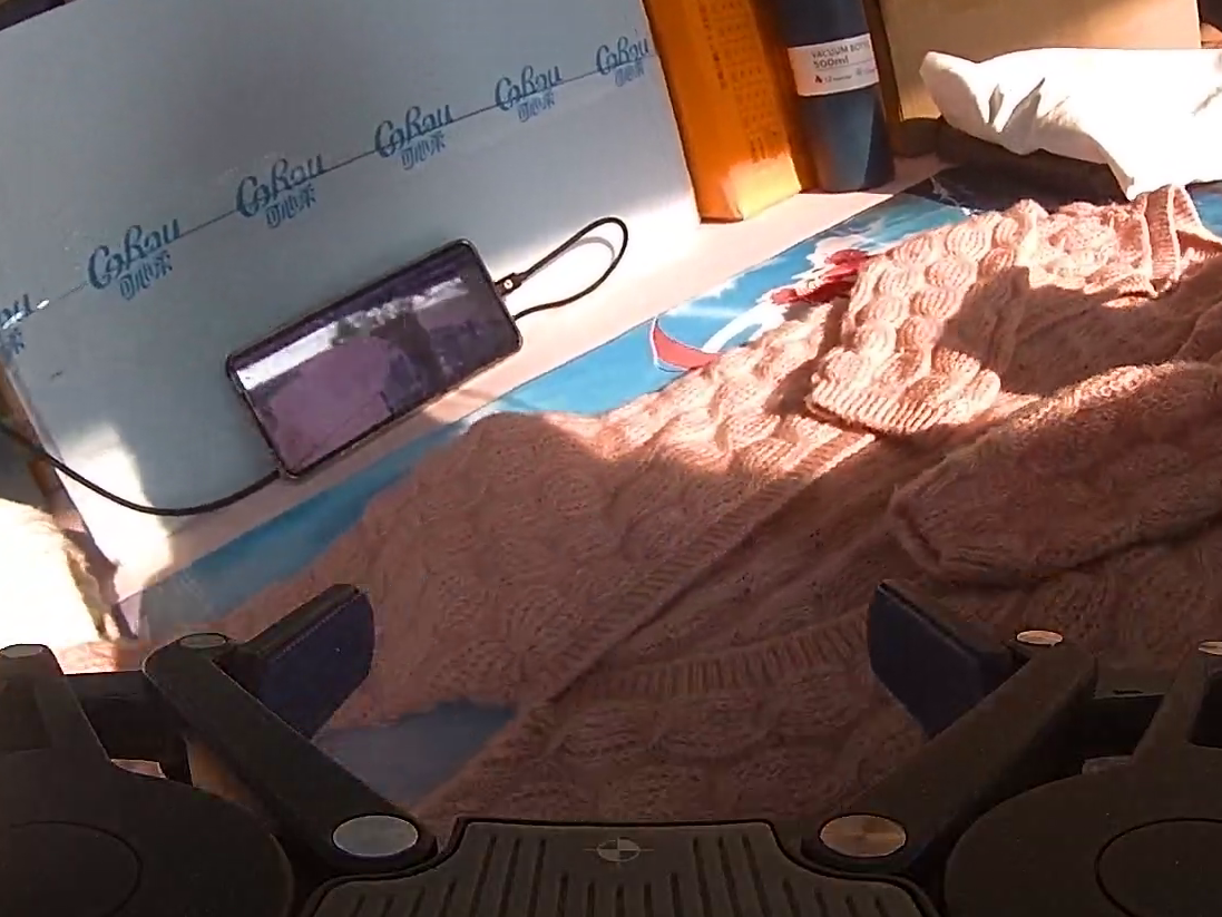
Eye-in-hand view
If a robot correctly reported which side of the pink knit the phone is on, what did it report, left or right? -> left
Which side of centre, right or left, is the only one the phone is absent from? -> right
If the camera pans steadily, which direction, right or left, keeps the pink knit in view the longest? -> right
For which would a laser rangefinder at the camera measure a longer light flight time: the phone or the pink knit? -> the phone
